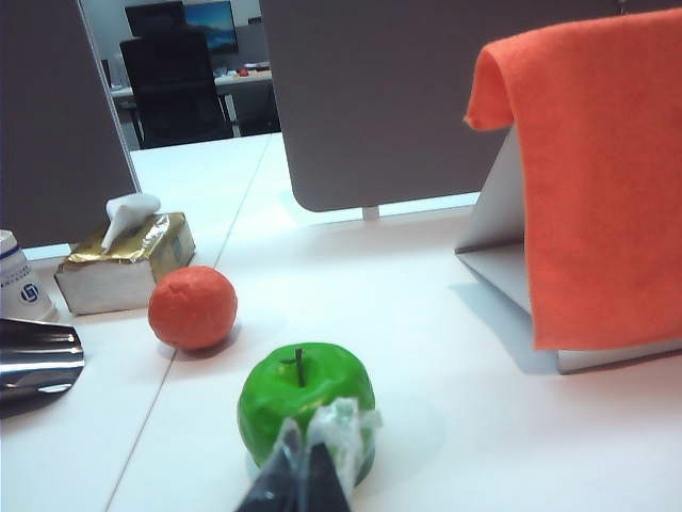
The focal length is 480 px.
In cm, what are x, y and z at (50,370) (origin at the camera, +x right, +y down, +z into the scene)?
(-24.4, 9.2, 39.6)

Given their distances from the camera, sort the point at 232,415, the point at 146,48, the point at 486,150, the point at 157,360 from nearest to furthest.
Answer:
the point at 232,415 < the point at 157,360 < the point at 486,150 < the point at 146,48

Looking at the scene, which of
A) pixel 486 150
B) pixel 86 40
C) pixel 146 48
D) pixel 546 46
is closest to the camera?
pixel 546 46

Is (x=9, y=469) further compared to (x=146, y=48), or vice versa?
(x=146, y=48)

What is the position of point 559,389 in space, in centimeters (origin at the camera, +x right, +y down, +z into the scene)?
(14.4, 9.1, 33.4)

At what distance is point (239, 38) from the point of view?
11.844 feet

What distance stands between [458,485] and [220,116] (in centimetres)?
288.9

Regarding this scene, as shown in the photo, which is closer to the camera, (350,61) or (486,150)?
(350,61)

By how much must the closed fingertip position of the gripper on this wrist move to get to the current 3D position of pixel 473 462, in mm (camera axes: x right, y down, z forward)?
(82, 84, 194)

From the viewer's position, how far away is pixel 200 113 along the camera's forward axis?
111.79 inches

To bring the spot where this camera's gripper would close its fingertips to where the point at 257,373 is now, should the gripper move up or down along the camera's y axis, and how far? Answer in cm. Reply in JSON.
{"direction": "down", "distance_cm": 3.0}

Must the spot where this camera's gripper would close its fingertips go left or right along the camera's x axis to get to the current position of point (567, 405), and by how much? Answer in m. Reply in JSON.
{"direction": "right", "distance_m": 0.152}

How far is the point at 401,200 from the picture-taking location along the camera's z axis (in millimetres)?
653

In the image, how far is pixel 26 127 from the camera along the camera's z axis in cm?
58.0

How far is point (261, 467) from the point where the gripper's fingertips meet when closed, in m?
0.20

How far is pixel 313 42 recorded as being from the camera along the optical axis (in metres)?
0.56

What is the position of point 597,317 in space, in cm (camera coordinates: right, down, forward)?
(16.8, 4.1, 33.1)

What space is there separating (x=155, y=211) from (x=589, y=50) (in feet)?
1.58

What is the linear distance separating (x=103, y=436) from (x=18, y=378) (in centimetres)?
9.6

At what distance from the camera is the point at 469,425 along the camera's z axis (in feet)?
1.03

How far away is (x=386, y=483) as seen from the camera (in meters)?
0.28

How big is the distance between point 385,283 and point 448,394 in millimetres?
175

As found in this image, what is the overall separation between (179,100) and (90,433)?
2750mm

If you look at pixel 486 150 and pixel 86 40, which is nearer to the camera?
pixel 86 40

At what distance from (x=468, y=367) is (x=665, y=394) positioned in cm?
12.7

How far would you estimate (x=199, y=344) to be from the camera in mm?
405

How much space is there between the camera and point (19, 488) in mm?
309
